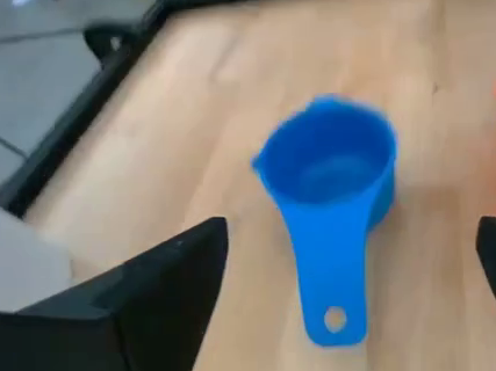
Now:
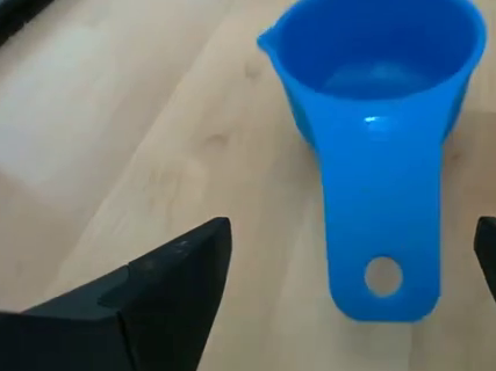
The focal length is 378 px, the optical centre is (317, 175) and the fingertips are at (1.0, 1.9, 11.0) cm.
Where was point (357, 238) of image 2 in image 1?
[319, 295]
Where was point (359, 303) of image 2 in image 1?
[322, 336]
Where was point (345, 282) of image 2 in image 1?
[313, 323]
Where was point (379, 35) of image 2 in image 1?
[334, 142]
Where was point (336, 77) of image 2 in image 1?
[309, 173]
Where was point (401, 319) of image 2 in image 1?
[346, 345]
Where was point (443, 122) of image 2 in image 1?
[367, 214]
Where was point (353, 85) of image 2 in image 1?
[320, 182]
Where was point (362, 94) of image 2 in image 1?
[324, 192]
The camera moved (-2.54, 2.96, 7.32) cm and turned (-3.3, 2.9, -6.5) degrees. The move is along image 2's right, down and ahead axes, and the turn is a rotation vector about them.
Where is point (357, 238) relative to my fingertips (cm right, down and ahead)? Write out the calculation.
Match in image 1: (319, 295)
Lens distortion: small
Without the rotation = (319, 295) rotated by (3.3, -2.9, 6.5) degrees = (288, 270)
Parallax in x = 288 − 357 = -69 px
Pixels from centre = 288 − 317 = -29 px
Depth = (focal length × move right − pixels from centre × move ahead) / parallax = (378 × (-2.54) − (-29) × 7.32) / (-69) = (-960.12 − (-212.28)) / (-69) = -747.84 / (-69) = 10.8 cm
Right of the camera = (x − centre x) × depth / focal length = (357 − 317) × 10.8 / 378 = 1.1 cm
Down from the camera = (y − centre y) × depth / focal length = (238 − 175) × 10.8 / 378 = 1.8 cm
From the fingertips = (right, down, depth) − fingertips = (1.1, 1.8, 10.8) − (1.0, 1.9, 11.0) = (0.1, -0.1, -0.2) cm
Between the fingers? yes
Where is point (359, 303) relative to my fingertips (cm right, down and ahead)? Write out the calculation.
Match in image 1: (322, 336)
Lens distortion: small
Without the rotation = (322, 336) rotated by (3.3, -2.9, 6.5) degrees = (286, 310)
Parallax in x = 286 − 359 = -73 px
Pixels from centre = 286 − 317 = -31 px
Depth = (focal length × move right − pixels from centre × move ahead) / parallax = (378 × (-2.54) − (-31) × 7.32) / (-73) = (-960.12 − (-226.92)) / (-73) = -733.2 / (-73) = 10.0 cm
Right of the camera = (x − centre x) × depth / focal length = (359 − 317) × 10.0 / 378 = 1.1 cm
Down from the camera = (y − centre y) × depth / focal length = (303 − 175) × 10.0 / 378 = 3.4 cm
From the fingertips = (right, down, depth) − fingertips = (1.1, 3.4, 10.0) − (1.0, 1.9, 11.0) = (0.1, 1.5, -1.0) cm
Between the fingers? maybe
